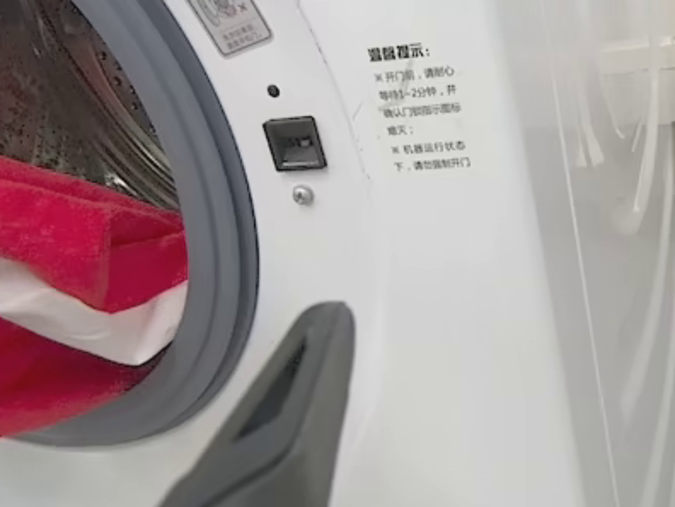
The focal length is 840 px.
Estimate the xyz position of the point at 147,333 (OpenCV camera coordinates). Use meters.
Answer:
(-0.083, 0.035, 0.389)

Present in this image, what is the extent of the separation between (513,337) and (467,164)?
0.071 meters

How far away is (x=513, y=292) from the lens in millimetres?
296

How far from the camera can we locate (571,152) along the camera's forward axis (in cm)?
31.4

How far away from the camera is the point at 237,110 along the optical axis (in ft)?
1.077

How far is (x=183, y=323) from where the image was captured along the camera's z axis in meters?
0.397

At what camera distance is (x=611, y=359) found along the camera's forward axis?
1.215 feet

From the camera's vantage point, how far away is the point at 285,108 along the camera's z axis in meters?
0.318

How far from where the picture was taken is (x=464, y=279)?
301mm

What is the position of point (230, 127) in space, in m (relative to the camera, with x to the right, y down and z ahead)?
(-0.042, -0.049, 0.334)

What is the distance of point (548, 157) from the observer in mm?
287

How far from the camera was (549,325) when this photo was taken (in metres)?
0.298

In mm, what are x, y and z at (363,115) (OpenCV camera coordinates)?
(8, -47, 284)
